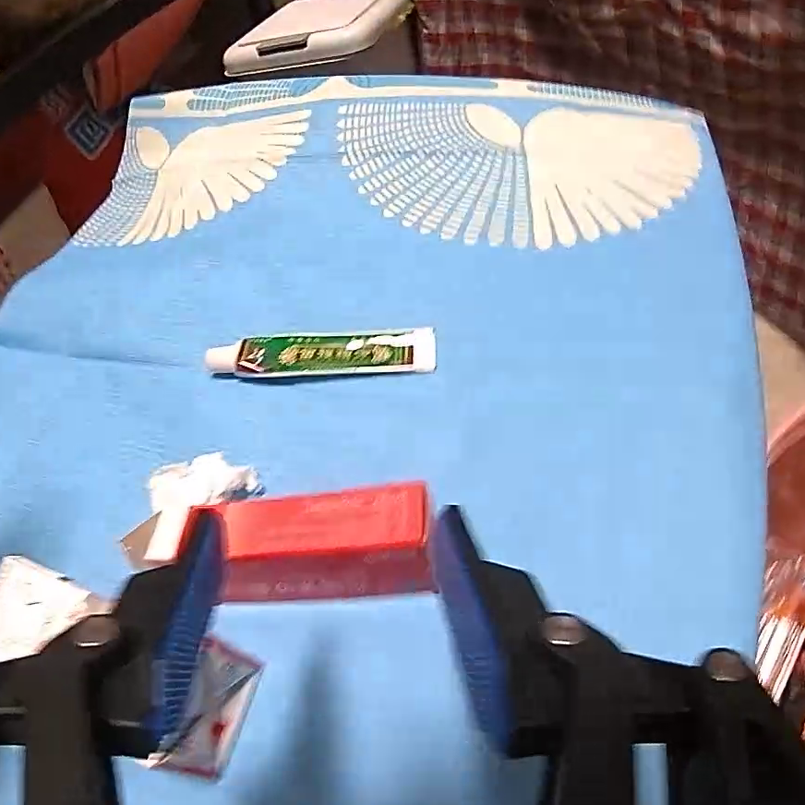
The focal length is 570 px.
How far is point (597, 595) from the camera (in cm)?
17.1
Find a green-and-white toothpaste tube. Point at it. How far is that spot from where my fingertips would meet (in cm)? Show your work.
Where the fingertips would meet: pixel (331, 542), depth ~ 12.9 cm
Green-and-white toothpaste tube: pixel (268, 358), depth ~ 28.2 cm
Forward = object depth - fingertip depth = 28.2 - 12.9 = 15.3 cm
Right of the fingertips ~ -3.0 cm
Down from the fingertips ~ -5.0 cm
Distance = sqrt(forward**2 + right**2 + down**2) = sqrt(15.3**2 + (-3.0)**2 + (-5.0)**2) = 16.4 cm
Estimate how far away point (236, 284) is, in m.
0.334
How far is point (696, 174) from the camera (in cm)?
28.7
